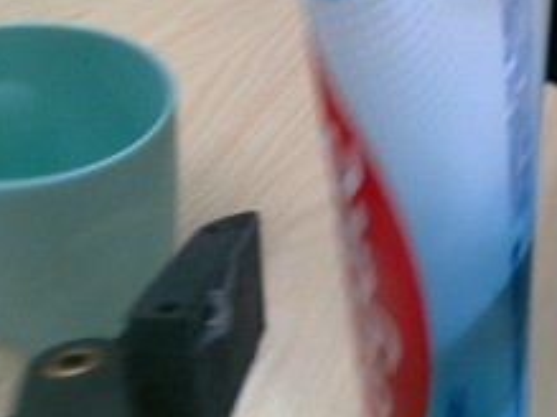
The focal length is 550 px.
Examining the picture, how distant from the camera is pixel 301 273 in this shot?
0.879 ft

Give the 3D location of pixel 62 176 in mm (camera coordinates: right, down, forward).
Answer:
(-56, -8, 158)

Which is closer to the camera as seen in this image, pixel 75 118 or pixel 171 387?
pixel 171 387

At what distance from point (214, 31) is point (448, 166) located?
365 millimetres

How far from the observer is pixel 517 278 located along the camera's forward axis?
10.8 cm

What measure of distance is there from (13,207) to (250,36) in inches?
11.99

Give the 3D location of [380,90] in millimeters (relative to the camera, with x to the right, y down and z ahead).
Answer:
(17, -20, 91)

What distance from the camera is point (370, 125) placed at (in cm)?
9.5

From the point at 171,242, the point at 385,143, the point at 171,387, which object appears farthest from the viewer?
the point at 171,242

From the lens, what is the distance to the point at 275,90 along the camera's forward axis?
1.250 ft

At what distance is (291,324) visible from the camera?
9.74 inches

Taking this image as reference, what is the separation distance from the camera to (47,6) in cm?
43.2

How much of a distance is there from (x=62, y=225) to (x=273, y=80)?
0.246 meters

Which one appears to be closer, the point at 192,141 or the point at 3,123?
the point at 3,123

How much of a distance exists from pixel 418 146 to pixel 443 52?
0.016m

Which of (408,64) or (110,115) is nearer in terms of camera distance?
(408,64)

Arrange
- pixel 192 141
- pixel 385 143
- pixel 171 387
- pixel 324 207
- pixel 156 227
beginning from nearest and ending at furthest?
1. pixel 171 387
2. pixel 385 143
3. pixel 156 227
4. pixel 324 207
5. pixel 192 141

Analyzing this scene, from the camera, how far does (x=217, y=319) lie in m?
0.079

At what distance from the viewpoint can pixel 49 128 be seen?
236 millimetres

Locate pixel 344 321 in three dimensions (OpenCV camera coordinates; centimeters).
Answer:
(3.1, 5.2, 25.1)

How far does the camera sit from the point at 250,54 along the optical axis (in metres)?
0.410

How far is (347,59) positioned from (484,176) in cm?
3.2

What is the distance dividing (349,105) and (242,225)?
2.8cm
